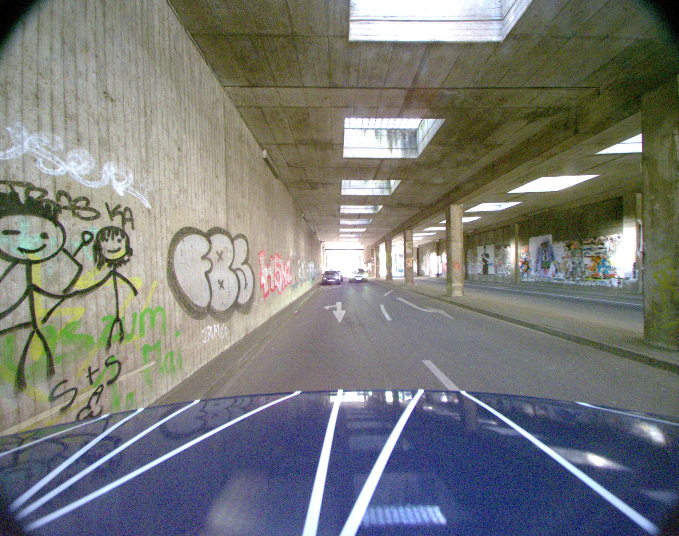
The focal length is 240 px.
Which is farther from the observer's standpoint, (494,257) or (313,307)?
(494,257)

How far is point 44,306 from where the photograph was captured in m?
1.73

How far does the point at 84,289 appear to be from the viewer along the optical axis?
78.9 inches

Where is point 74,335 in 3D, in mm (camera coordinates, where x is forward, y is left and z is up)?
(1916, 2139, -517)

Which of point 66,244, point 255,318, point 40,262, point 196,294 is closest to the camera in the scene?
point 40,262

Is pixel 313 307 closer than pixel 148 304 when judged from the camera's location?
No

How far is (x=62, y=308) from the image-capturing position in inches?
72.4

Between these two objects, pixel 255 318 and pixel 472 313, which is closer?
pixel 255 318

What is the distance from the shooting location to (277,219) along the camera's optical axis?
8491 mm

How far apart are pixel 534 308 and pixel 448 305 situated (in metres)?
2.86

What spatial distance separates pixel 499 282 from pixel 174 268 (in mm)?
22867

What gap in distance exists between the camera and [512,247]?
18.0 metres

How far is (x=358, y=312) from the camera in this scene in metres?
8.97

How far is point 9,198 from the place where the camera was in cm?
157

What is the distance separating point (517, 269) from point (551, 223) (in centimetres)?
393

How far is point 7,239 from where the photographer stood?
1.54 metres

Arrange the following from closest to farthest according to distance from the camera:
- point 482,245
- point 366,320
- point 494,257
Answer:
point 366,320 < point 494,257 < point 482,245

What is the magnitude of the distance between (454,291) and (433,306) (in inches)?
64.1

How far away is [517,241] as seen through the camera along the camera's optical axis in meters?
17.6

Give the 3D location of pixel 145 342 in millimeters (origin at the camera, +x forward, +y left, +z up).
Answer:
(2605, 2130, -787)

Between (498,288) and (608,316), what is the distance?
10.3 m

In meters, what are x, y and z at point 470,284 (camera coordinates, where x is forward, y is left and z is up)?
(21.12, -11.46, -1.20)

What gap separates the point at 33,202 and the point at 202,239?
2124 mm
